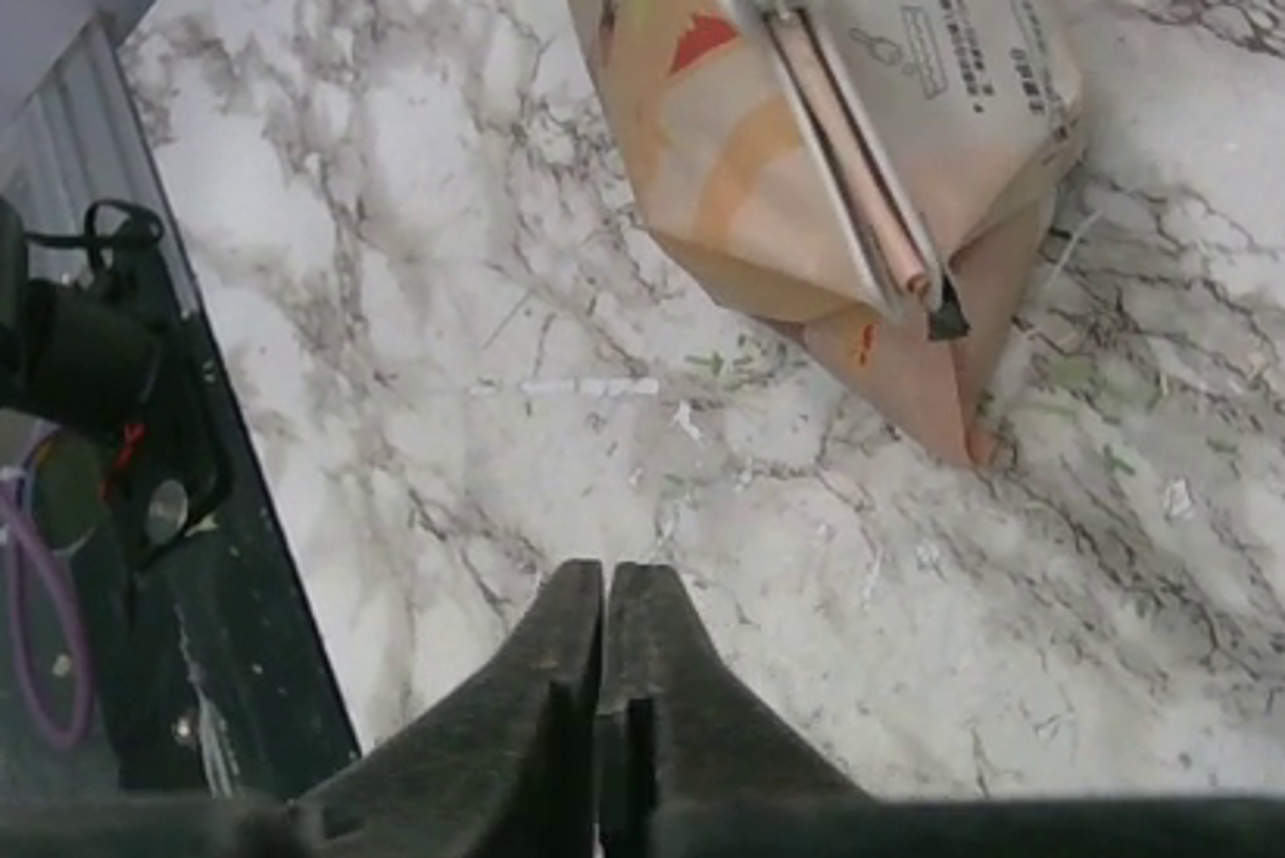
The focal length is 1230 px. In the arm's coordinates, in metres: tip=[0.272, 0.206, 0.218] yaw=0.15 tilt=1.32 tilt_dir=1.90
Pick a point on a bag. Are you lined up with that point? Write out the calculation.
Bag: pixel (943, 20)
Going straight down, the gripper lands at: (1086, 756)
Offset right in the image ≈ 0.020 m (measured in the arm's xy plane; from this camera angle, the point appears left of the landing spot)
Offset up in the image ≈ 0.144 m
Image right, in the arm's axes = (cos(yaw), sin(yaw)) = (cos(0.15), sin(0.15)) = (0.989, 0.149)
Image up, in the arm's axes = (-sin(yaw), cos(yaw)) = (-0.149, 0.989)
Move = offset right × image right + offset up × image up = 0.020 × (0.989, 0.149) + 0.144 × (-0.149, 0.989) = (-0.002, 0.145) m
Goal = tip + move = (0.272, 0.206) + (-0.002, 0.145) = (0.270, 0.351) m
Length of the move = √((-0.002)² + 0.145²) = 0.145 m
Lined up (within 0.02 m)? 0.145 ≥ 0.02, so no
